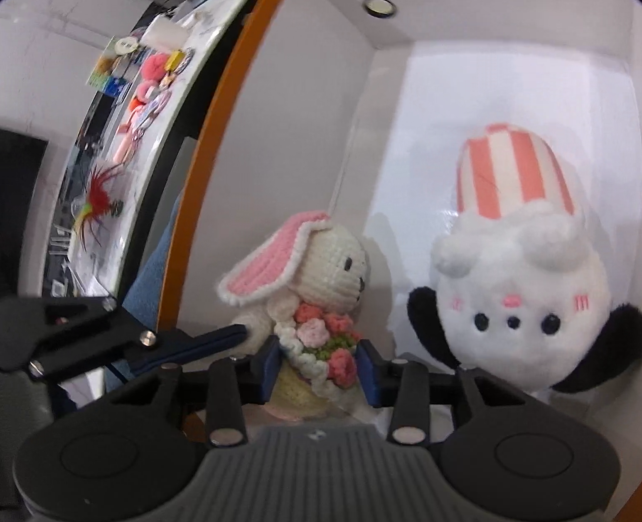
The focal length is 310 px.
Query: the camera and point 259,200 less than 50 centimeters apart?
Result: Yes
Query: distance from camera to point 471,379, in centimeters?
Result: 8.0 centimeters
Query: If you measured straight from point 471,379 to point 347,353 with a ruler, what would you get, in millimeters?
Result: 85 millimeters
